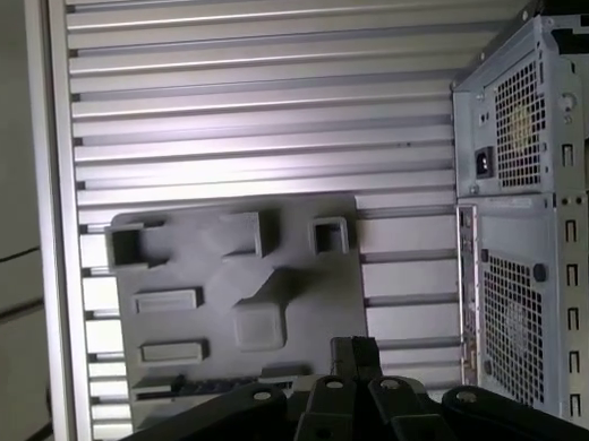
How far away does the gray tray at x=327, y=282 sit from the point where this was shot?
I'd estimate 39cm.
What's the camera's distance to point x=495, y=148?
Maybe 32cm.
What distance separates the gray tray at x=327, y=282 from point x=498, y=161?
roughly 17cm
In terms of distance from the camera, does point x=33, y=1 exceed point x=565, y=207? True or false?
true
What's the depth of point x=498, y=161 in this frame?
The depth is 32cm.
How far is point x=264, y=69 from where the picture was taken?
Its depth is about 40cm.
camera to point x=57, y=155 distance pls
42cm or so.
